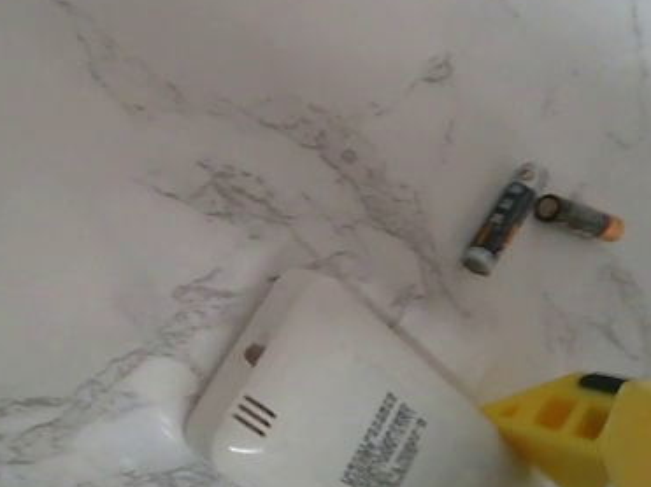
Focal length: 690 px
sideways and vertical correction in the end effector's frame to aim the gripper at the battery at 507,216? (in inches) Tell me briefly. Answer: Shift 3.0 inches right and 1.6 inches down.
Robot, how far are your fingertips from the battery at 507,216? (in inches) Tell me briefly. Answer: About 5.8 inches.
